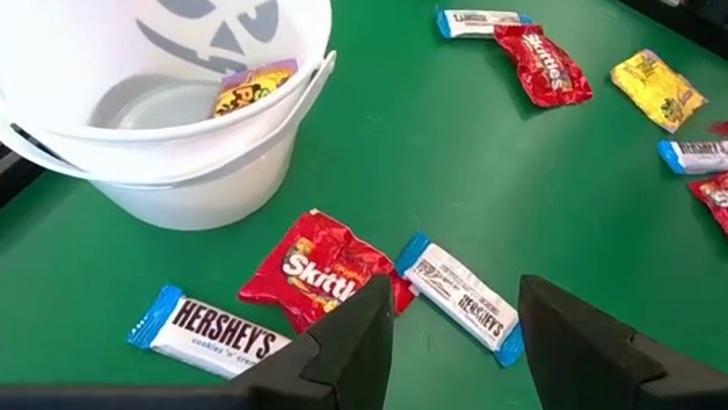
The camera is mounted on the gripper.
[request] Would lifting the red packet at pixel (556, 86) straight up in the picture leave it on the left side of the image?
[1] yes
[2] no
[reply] 2
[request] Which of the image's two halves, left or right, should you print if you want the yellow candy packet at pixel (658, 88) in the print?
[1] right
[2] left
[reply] 1
